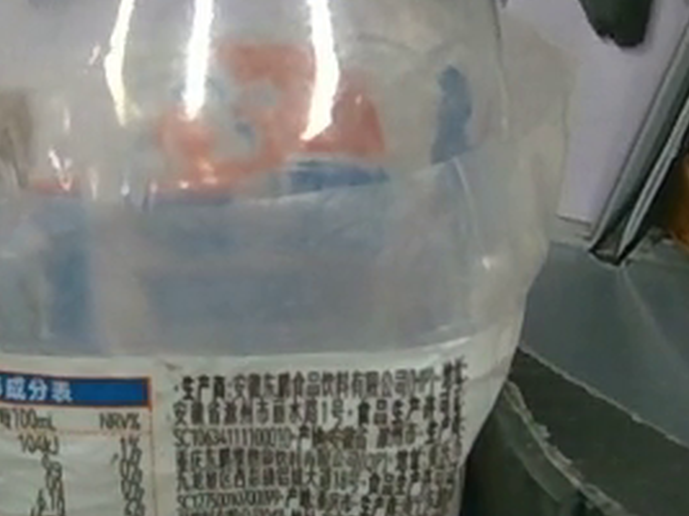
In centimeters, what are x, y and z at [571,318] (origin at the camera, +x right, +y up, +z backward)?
(18.2, -4.7, -93.0)

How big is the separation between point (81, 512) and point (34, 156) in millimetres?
31

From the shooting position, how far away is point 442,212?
89 millimetres

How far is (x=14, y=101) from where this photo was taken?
8.3 centimetres

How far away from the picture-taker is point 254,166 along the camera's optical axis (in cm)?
8.3

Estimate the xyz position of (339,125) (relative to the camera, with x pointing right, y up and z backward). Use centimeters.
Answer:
(-0.1, 1.0, -8.4)

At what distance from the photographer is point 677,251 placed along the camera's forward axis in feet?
3.360

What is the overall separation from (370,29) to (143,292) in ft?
0.087

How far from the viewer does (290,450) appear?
0.092 metres

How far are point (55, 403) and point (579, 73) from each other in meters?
0.895

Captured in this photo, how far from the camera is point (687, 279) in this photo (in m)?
0.996

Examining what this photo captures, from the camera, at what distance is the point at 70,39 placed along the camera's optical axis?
83 mm

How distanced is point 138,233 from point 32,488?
0.025 meters

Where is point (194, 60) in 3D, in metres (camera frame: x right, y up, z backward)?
(-0.011, 0.015, -0.083)

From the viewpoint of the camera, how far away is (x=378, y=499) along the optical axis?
3.81 inches

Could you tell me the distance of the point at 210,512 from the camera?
94 millimetres

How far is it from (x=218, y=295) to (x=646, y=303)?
0.918 m
